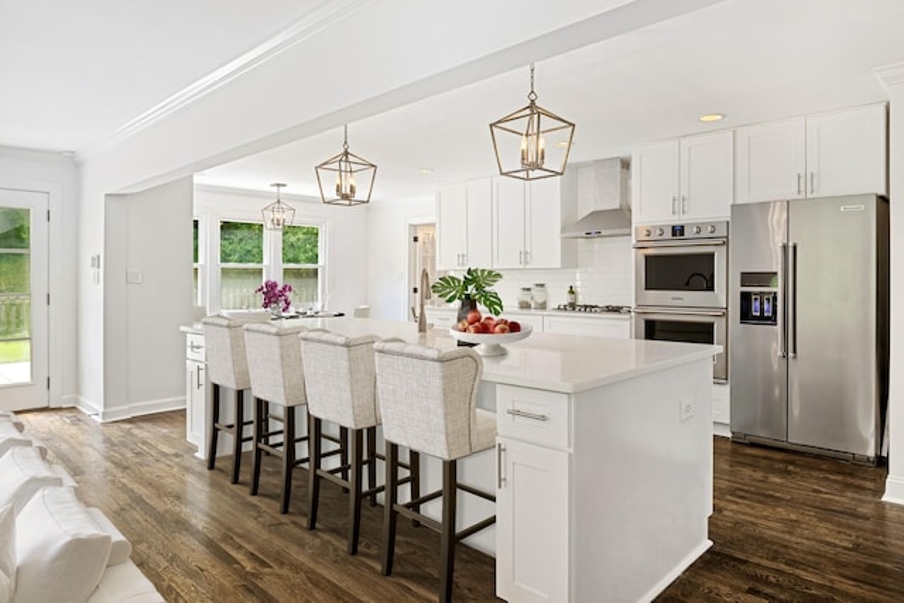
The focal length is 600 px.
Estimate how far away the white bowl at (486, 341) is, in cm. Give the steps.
Opposite edges: (450, 334), (532, 329)
Physical size ≈ 37.8 cm
Apparent size = √((532 − 450)² + (334 − 329)²) = 82 px
Depth = focal length × physical size ÷ apparent size = 600 × 37.8 ÷ 82 = 276.6 cm
